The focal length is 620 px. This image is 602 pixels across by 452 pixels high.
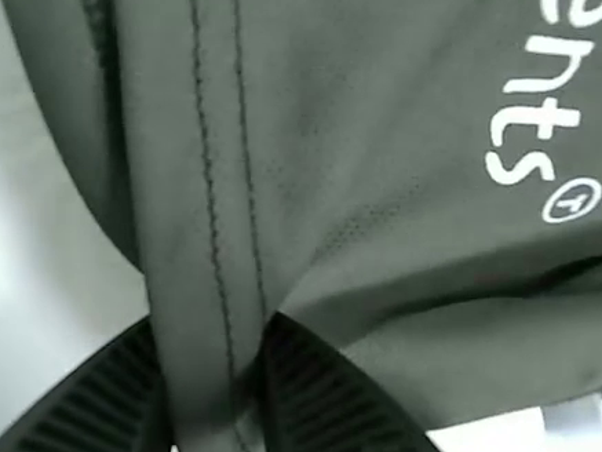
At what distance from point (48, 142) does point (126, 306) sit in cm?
4.7

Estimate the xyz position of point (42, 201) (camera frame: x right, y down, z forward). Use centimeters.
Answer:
(-5.9, -0.5, 13.7)

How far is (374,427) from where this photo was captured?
0.092 meters

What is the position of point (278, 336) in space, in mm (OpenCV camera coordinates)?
(-4, 21, 116)

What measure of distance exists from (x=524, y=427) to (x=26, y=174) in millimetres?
170

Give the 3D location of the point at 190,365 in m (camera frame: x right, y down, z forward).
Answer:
(-0.020, 0.026, 0.114)

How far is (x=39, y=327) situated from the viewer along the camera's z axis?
0.155m

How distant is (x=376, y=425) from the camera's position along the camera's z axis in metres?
0.093

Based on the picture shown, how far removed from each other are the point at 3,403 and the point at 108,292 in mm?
49

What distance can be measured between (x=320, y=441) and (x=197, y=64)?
6.2 cm

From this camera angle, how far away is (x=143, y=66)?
0.320 ft

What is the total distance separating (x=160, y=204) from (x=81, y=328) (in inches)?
2.72

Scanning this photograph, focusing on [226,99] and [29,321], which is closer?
[226,99]

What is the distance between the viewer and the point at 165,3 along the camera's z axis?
0.315 ft

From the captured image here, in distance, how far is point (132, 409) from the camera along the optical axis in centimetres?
9.5

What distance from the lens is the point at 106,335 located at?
160mm

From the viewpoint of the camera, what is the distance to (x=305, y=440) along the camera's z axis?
0.090 meters

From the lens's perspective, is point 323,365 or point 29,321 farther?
point 29,321

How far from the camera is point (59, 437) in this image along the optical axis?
0.284 feet
